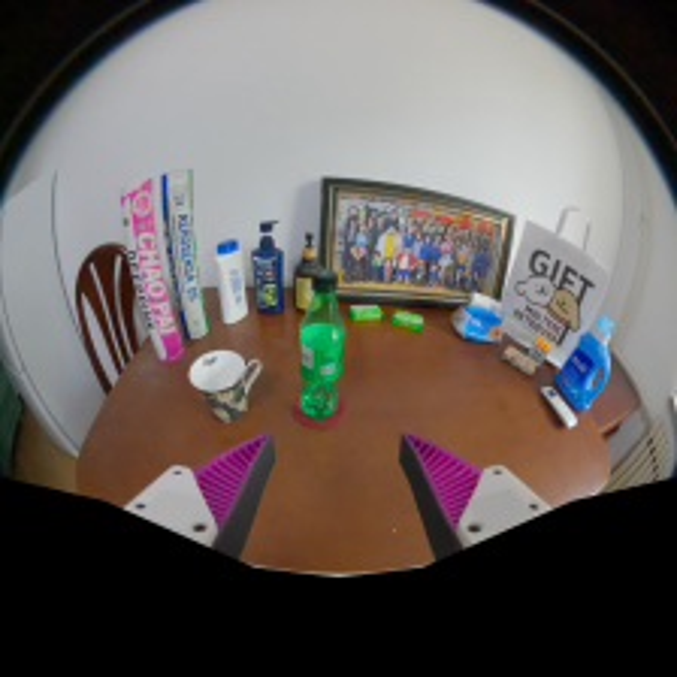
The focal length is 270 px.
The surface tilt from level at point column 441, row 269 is 79°.
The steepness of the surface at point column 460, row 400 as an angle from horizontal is 0°.
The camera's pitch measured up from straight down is 54°.
